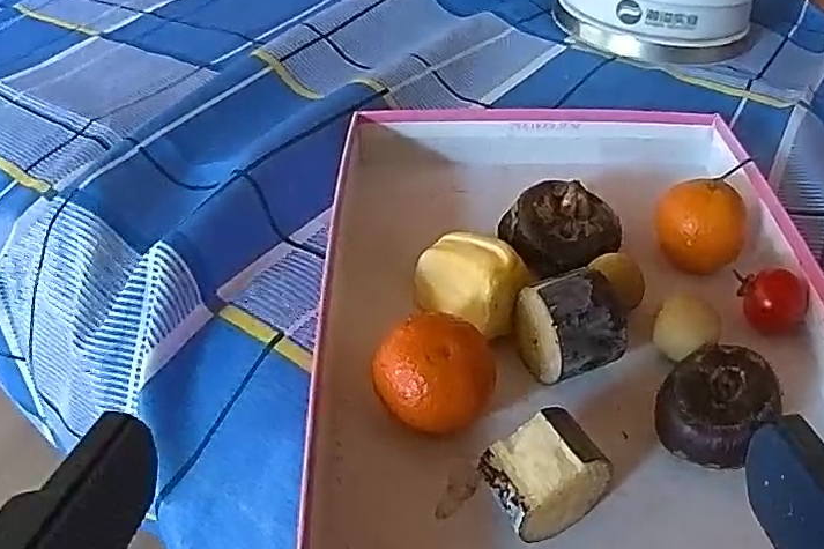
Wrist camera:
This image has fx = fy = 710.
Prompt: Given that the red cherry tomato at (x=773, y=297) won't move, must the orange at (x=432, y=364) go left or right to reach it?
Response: Right

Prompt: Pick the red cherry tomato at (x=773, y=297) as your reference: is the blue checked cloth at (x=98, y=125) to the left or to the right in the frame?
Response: Left

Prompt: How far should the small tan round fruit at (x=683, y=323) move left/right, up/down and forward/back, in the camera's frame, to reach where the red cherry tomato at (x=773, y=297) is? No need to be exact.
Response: Right: 0.04 metres; up: 0.01 metres; forward: 0.01 metres

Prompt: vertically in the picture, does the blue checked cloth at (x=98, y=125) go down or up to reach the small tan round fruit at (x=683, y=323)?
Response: Down

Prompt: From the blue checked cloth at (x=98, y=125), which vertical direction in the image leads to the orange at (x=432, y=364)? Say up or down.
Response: Down

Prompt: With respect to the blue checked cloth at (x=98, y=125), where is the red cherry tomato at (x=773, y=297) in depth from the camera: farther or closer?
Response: Closer

